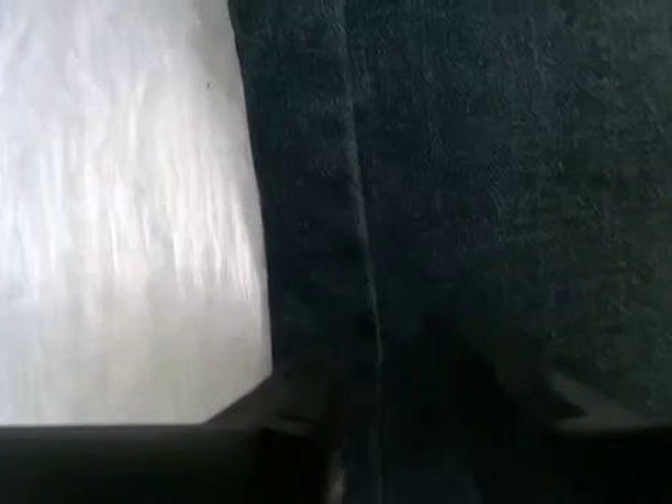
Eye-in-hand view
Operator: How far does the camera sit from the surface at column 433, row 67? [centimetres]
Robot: Around 10.8 cm.
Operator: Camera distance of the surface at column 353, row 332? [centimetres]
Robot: Approximately 10.6 cm.
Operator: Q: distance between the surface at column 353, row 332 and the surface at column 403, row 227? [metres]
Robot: The distance is about 0.027 m.
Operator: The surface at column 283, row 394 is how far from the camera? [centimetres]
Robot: Depth: 6.8 cm.
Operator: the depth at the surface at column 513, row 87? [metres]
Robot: 0.107 m.
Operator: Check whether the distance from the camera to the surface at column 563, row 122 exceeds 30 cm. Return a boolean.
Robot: false
